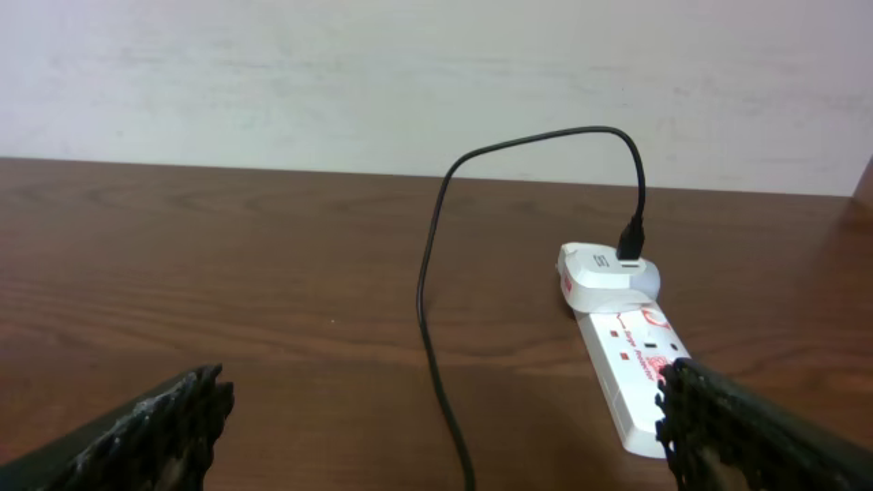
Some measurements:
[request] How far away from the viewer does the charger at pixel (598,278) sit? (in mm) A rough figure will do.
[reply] 322
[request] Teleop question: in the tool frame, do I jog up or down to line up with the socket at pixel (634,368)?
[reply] down
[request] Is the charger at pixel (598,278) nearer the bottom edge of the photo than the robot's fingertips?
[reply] no
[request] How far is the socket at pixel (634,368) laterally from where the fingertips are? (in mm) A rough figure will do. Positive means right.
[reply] 132
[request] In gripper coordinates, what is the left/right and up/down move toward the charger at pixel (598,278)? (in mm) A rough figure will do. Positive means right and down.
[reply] (119, 86)
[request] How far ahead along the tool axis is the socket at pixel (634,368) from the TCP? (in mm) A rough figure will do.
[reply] 157
